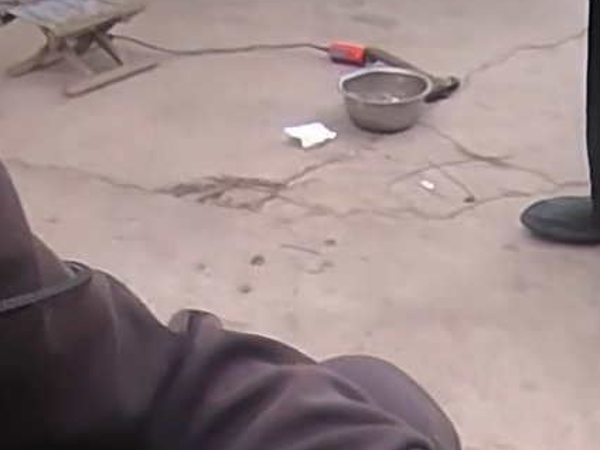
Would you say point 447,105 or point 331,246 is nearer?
point 331,246

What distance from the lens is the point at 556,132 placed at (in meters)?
1.563

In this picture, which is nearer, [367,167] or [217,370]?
[217,370]

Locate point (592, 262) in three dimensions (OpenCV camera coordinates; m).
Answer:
(0.438, 0.057, 1.252)

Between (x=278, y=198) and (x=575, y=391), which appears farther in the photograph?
(x=278, y=198)

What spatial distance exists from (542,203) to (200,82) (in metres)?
0.828

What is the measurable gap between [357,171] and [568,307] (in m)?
0.487

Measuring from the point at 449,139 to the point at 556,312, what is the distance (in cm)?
52.5

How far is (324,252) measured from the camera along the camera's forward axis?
1.278 meters

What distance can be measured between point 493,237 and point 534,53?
0.806 metres

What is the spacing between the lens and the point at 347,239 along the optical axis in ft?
4.312

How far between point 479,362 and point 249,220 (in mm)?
438

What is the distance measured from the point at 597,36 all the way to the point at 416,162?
1.476 feet

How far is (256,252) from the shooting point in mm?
1263

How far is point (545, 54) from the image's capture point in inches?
76.65

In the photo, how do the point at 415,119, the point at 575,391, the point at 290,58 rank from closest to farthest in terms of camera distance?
1. the point at 575,391
2. the point at 415,119
3. the point at 290,58

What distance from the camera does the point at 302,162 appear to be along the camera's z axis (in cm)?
152.9

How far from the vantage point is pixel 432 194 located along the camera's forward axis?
144.0 centimetres

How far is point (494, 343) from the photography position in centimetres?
112.2

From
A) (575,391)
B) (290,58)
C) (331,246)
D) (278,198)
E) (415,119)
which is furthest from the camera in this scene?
(290,58)

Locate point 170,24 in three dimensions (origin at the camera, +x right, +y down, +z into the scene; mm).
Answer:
(-311, -486, 2125)

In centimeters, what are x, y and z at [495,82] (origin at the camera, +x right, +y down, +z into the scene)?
(41.9, -30.5, 180.2)

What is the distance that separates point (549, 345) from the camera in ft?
3.621
